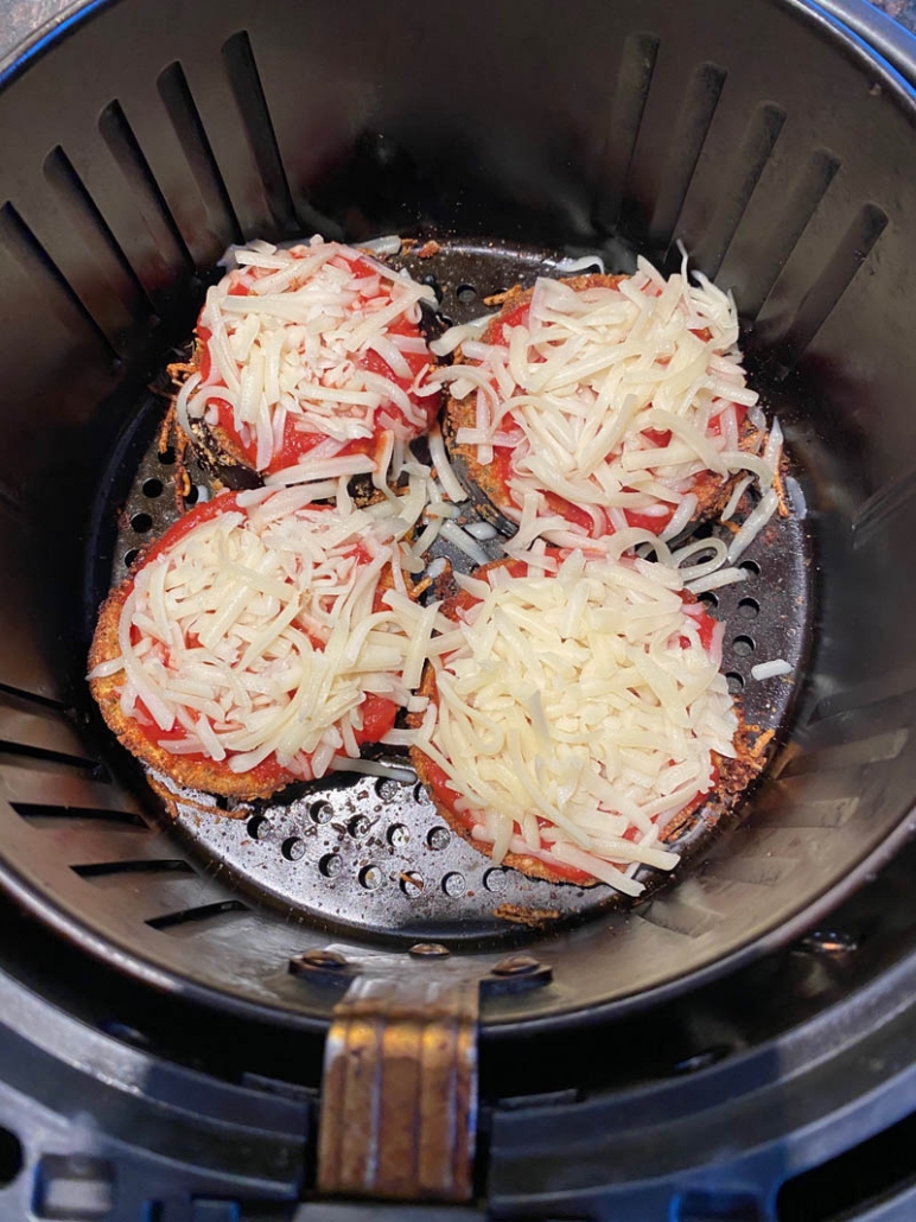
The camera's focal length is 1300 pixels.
Looking at the picture, what's the actual width of the perforated metal tray?
About 7.6in across.
Jaw opening for the basket vent slot seen at (259, 126)?
That'd be about 0.3in.
Is the rusted metal handle more than 0.44in in width? Return a boolean.
true
With the gripper opened to 1in, will the round breaded cutlet seen at (672, 831) fit between the fingers? Return a boolean.
false
Guess how far the basket vent slot seen at (259, 126) is from the lens.
I'd estimate 13.2in.
